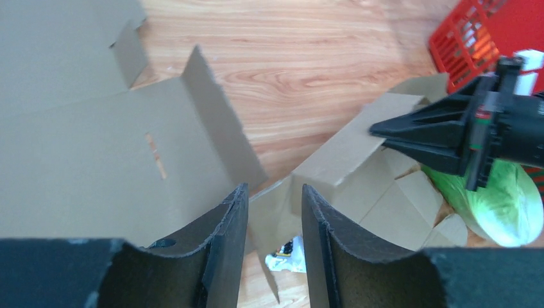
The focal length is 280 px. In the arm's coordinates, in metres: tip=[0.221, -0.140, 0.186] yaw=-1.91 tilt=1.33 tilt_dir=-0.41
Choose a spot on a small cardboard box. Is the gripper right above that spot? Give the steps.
Small cardboard box: pixel (371, 181)
Going straight down, the gripper lands at: (228, 236)
Offset right in the picture ≈ 0.197 m
Offset up in the picture ≈ 0.089 m
Picture right, in the arm's axes = (cos(yaw), sin(yaw)) = (cos(-1.91), sin(-1.91)) = (-0.333, -0.943)
Picture up, in the arm's axes = (-sin(yaw), cos(yaw)) = (0.943, -0.333)
Move = offset right × picture right + offset up × picture up = 0.197 × (-0.333, -0.943) + 0.089 × (0.943, -0.333) = (0.018, -0.215) m
Goal = tip + move = (0.221, -0.140) + (0.018, -0.215) = (0.239, -0.355) m
Length of the move = √(0.018² + (-0.215)²) = 0.216 m
Lined up (within 0.02 m)? 0.216 ≥ 0.02, so no
